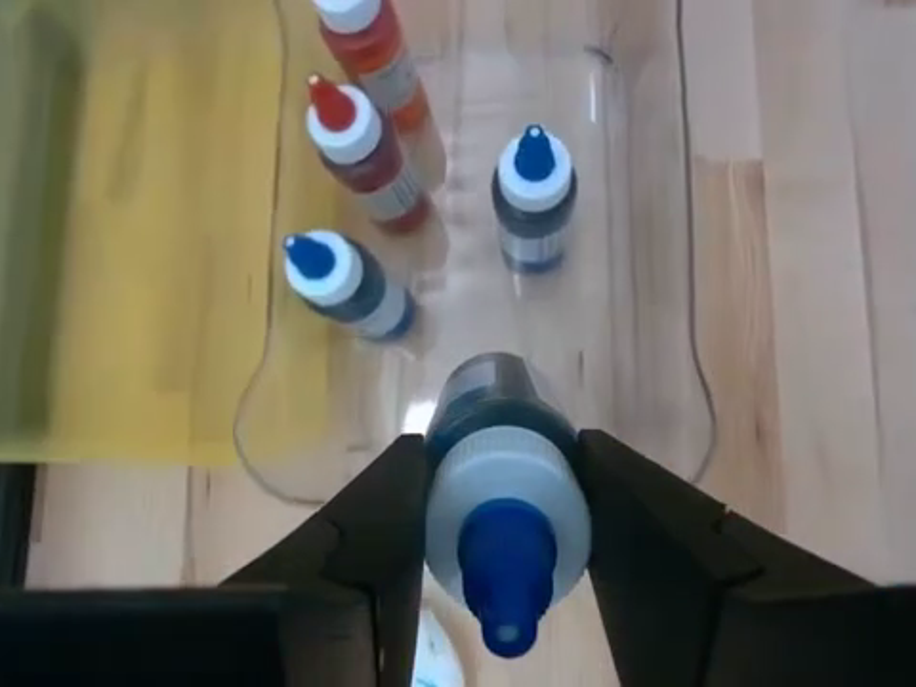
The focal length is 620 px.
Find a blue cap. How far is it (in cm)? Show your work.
Location: (508, 542)
Endpoints: (462, 578), (552, 578)
Size in pixels = 552 - 462 = 90 px
True size ≈ 1.2 cm
Depth = focal length × true size / size in pixels = 620 × 1.2 / 90 = 8.3 cm
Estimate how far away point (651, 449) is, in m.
0.307
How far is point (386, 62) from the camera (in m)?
0.280
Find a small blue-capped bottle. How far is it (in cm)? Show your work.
Location: (533, 184)
Endpoints: (493, 198), (575, 198)
Size in pixels = 575 - 493 = 82 px
True size ≈ 3.2 cm
Depth = focal length × true size / size in pixels = 620 × 3.2 / 82 = 24.2 cm
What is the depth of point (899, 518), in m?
0.286
